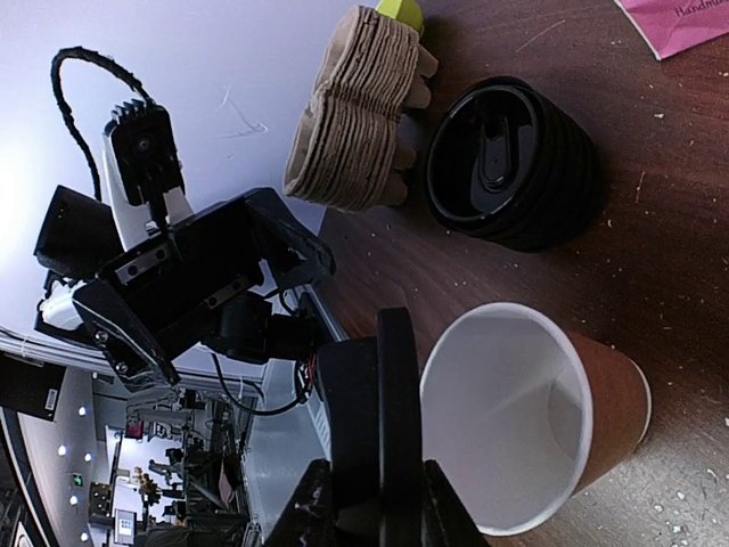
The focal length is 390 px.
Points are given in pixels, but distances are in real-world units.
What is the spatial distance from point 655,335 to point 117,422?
15.845 ft

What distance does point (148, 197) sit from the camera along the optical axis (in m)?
0.179

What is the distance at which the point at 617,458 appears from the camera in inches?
4.77

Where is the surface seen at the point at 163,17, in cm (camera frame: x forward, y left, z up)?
(46.5, 33.1, 40.4)

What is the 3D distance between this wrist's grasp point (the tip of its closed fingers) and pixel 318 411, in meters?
0.424

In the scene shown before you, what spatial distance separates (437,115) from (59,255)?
1.185ft

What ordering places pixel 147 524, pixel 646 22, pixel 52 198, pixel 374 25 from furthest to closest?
1. pixel 147 524
2. pixel 374 25
3. pixel 52 198
4. pixel 646 22

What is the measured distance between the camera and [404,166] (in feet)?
1.267

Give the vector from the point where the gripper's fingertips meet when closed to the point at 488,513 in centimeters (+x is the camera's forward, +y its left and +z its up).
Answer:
(2.9, -4.3, -3.6)

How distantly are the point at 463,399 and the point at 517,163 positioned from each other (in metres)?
0.124

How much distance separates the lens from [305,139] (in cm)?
39.8

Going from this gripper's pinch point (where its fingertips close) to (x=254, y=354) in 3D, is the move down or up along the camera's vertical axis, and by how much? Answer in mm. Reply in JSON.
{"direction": "down", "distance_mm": 51}

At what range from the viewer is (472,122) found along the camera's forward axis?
21.3 centimetres

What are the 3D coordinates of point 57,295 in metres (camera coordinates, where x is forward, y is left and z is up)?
(0.377, 0.395, -0.032)

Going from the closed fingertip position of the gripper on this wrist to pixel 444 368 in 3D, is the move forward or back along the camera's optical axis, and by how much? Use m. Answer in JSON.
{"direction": "forward", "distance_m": 0.073}

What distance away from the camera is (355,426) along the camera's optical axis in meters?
0.085

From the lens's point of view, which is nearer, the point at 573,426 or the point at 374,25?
the point at 573,426

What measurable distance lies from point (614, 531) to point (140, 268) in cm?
29.3

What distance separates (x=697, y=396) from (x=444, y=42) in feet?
1.350

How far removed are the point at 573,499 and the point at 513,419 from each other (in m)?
0.063

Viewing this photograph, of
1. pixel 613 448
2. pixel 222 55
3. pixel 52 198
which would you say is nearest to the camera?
pixel 613 448

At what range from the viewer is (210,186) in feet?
2.026

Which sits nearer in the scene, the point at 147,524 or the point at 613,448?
the point at 613,448

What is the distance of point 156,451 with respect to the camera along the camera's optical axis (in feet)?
10.415

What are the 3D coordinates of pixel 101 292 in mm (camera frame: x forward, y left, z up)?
(156, 130, -10)

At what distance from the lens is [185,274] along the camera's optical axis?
0.211 m
